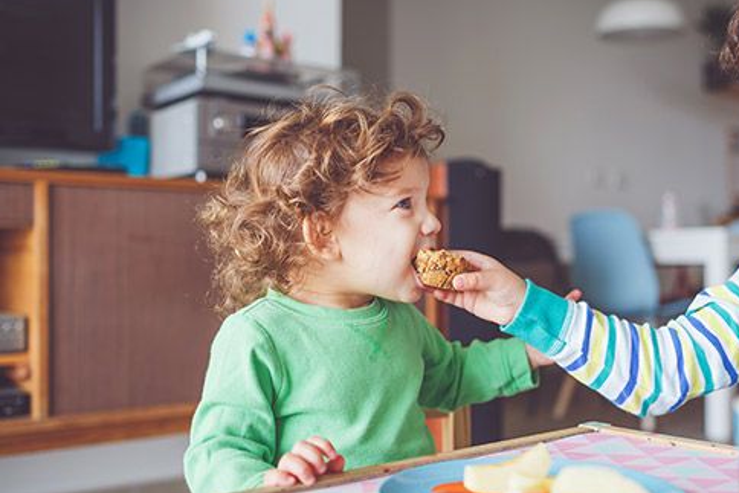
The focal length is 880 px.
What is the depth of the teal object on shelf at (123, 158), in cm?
257.2
